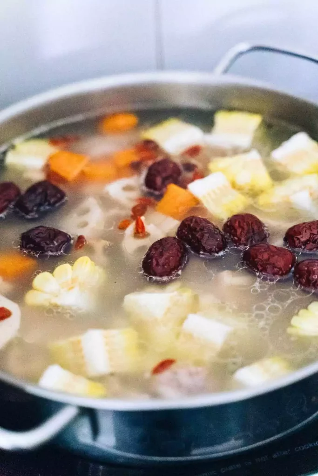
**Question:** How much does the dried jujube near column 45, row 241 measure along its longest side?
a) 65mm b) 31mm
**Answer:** b

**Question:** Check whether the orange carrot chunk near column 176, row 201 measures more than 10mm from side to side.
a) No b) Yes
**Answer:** b

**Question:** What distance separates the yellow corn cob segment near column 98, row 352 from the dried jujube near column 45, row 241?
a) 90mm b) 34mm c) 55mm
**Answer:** a

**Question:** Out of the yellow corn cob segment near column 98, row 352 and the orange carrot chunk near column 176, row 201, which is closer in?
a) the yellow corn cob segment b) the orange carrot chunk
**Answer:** a

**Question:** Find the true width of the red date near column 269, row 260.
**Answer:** 18mm

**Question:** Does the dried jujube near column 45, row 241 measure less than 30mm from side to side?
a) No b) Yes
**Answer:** b

